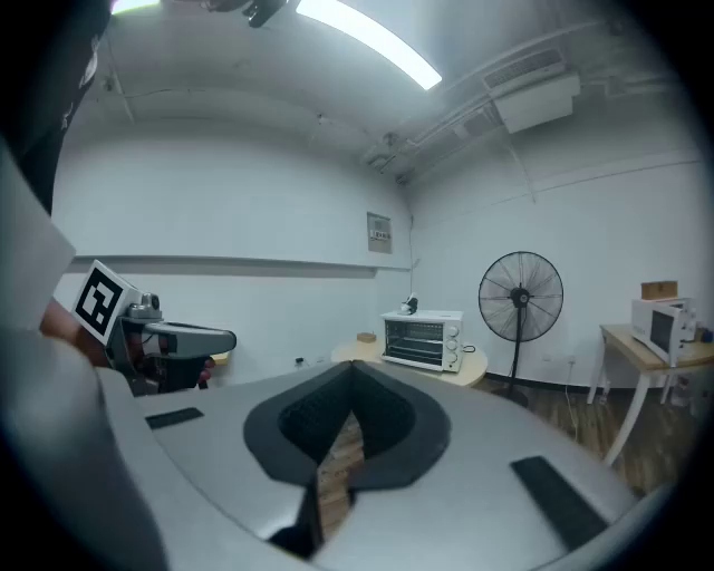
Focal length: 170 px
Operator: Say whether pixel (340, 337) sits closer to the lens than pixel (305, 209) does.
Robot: no
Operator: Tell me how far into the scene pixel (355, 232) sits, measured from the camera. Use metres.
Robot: 2.08
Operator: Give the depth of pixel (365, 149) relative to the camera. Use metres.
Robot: 2.05
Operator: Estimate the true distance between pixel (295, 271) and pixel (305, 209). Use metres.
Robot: 0.70
